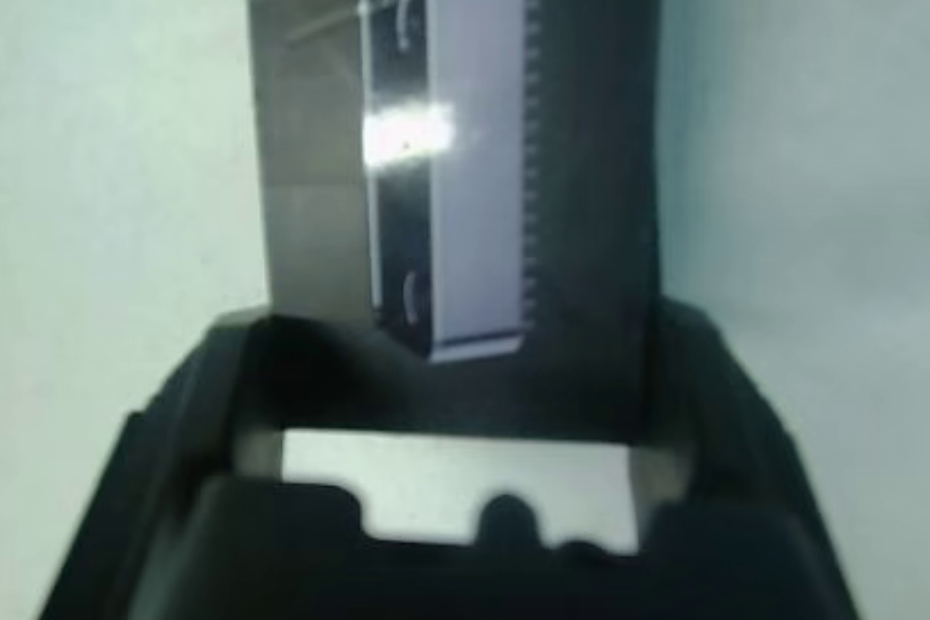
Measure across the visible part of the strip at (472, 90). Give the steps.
Real size: about 1.4 cm
Edges: (429, 90), (525, 90)
Size in the image = 525 - 429 = 96 px
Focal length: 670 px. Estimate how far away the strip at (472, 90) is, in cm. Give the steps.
Depth = focal length * real size / size in the image = 670 * 1.4 / 96 = 9.8 cm
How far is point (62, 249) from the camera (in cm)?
15.4
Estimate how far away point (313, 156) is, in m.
0.102
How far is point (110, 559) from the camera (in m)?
0.068
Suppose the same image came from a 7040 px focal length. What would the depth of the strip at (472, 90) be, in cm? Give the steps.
Depth = focal length * real size / size in the image = 7040 * 1.4 / 96 = 102.7 cm
